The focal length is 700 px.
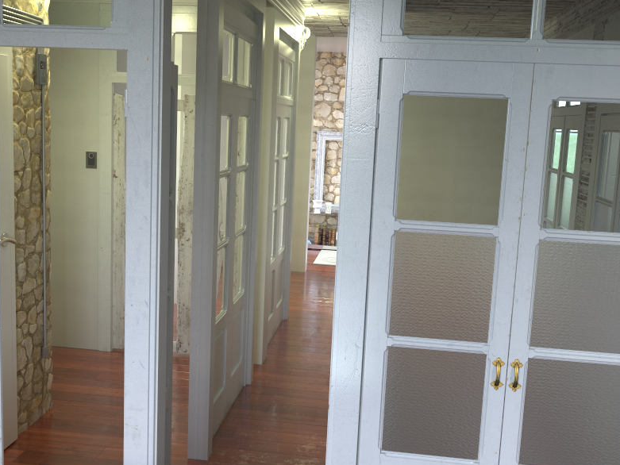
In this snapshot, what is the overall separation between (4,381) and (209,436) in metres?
1.20

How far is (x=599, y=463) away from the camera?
2.57m

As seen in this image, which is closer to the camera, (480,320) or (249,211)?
(480,320)

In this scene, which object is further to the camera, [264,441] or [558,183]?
[264,441]

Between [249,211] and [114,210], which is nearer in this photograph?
[249,211]

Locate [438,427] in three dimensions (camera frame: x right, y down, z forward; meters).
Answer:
(0.48, 0.72, 2.63)

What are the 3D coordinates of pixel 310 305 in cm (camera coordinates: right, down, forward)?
(1, 78, 754)

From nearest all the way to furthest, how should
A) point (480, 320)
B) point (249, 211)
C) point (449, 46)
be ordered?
1. point (449, 46)
2. point (480, 320)
3. point (249, 211)

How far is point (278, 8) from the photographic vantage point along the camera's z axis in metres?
5.30

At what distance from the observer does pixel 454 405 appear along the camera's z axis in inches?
103

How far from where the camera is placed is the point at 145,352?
8.86 ft

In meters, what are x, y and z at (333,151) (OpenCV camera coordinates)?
(0.36, -1.26, 10.91)

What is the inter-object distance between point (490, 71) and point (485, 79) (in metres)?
0.03

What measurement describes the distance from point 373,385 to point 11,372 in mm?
2432

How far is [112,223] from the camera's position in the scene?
18.5 ft

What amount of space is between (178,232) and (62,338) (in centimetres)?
135

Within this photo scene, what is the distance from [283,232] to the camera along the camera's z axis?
6706mm

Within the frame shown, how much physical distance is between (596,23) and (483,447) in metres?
1.55

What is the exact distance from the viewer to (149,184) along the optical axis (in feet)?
8.52

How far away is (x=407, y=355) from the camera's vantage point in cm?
260

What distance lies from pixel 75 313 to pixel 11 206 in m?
2.05

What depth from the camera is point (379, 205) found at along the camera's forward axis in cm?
252

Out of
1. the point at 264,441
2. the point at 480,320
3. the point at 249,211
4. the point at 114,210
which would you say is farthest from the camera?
the point at 114,210
